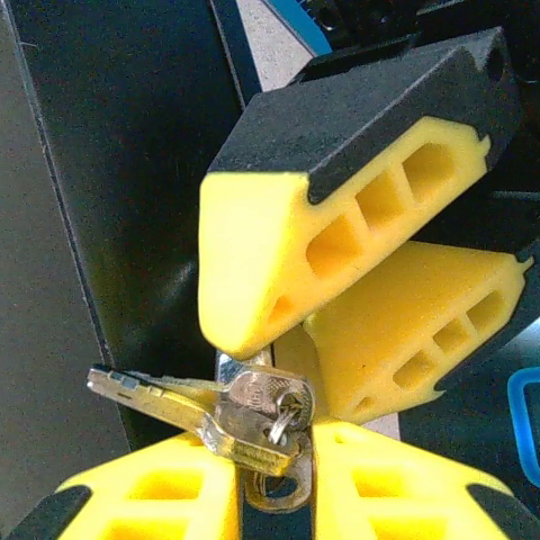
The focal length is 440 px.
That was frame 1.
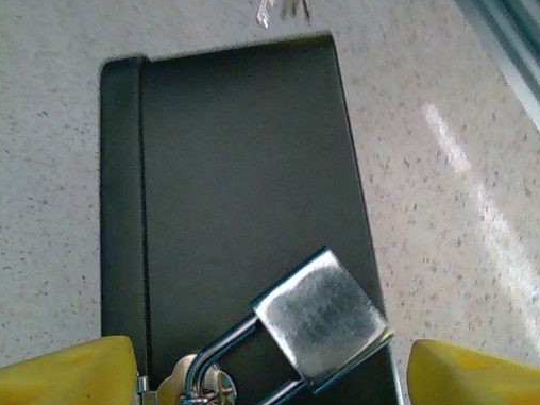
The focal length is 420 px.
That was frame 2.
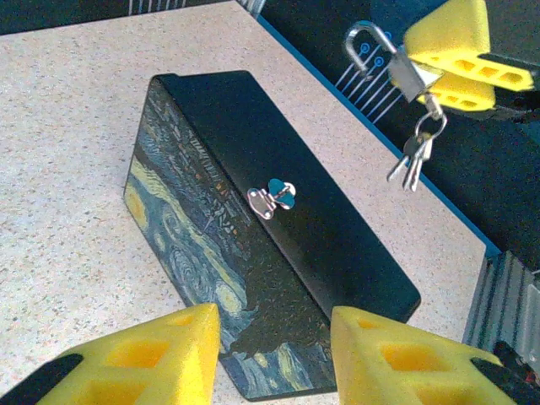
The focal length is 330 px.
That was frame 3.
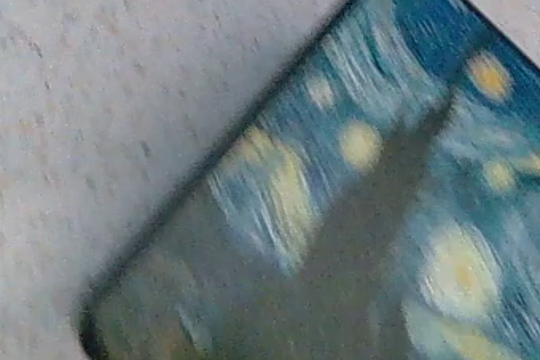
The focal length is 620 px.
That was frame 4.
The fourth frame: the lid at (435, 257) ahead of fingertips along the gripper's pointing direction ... 8.9 cm
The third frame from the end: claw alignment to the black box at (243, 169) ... 0.9 cm left, then 2.3 cm up
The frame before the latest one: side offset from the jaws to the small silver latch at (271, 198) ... 0.2 cm left
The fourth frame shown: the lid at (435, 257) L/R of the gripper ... right
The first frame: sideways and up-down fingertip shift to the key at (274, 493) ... 0.0 cm right, then 0.5 cm down
